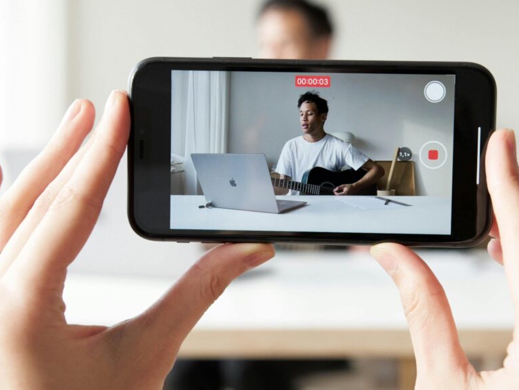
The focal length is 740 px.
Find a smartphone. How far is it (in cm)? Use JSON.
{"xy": [309, 152], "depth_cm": 30.7}
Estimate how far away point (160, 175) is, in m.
0.30
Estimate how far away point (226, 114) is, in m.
0.31
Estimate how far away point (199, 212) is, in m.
0.31
